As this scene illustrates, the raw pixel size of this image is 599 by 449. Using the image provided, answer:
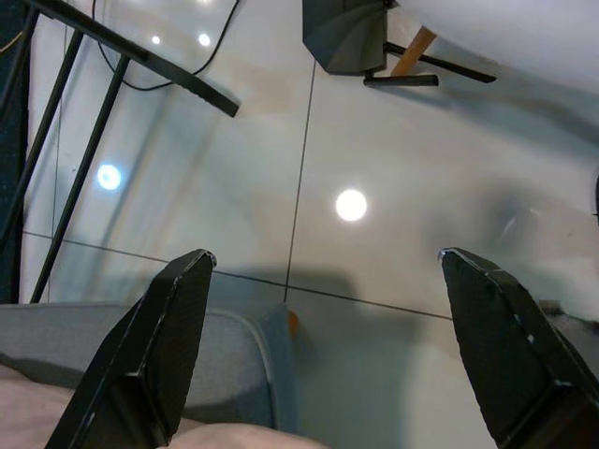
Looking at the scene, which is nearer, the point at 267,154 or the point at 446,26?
the point at 446,26

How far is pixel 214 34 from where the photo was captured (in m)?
0.80

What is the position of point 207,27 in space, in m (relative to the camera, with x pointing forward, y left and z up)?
(0.810, 0.203, 0.420)

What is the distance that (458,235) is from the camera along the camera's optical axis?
64.2cm

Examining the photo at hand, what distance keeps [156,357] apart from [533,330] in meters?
0.07

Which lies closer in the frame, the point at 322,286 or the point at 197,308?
the point at 197,308

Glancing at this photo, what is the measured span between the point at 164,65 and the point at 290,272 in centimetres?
43.6

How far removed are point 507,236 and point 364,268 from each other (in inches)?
9.51

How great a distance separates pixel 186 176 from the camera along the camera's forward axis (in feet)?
2.65

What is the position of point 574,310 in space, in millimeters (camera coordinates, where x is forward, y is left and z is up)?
(588, -422, -134)

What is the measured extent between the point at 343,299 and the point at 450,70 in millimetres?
442

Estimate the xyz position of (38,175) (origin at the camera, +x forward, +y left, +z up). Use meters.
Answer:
(0.928, 0.646, 0.120)

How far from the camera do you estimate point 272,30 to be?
2.512ft

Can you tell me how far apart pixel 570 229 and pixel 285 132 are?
516 millimetres

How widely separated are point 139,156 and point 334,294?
52.4 cm

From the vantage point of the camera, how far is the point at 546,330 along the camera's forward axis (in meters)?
0.07

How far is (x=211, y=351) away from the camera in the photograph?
358 mm

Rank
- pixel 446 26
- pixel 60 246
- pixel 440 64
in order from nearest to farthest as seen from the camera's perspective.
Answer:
pixel 446 26 < pixel 440 64 < pixel 60 246

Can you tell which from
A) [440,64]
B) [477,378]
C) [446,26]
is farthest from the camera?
[440,64]

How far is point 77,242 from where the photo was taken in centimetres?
87.7

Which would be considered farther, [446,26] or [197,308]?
[446,26]

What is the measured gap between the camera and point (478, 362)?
0.287 feet

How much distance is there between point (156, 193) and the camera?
2.709 ft
